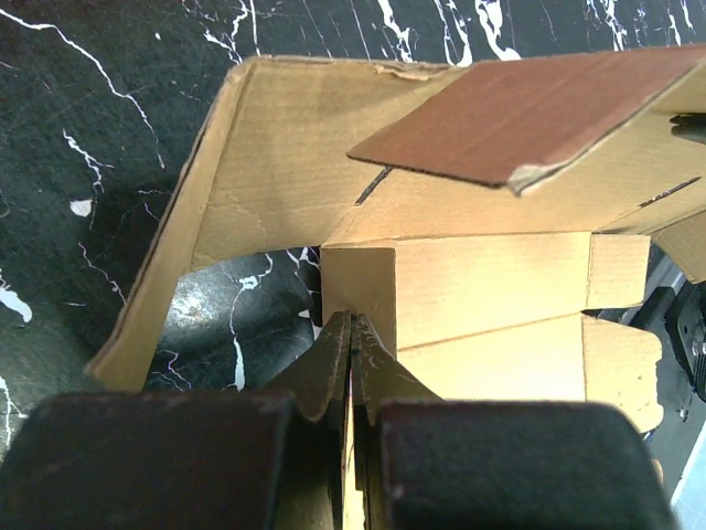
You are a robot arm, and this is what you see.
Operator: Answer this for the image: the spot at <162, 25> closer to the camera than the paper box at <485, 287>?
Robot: yes
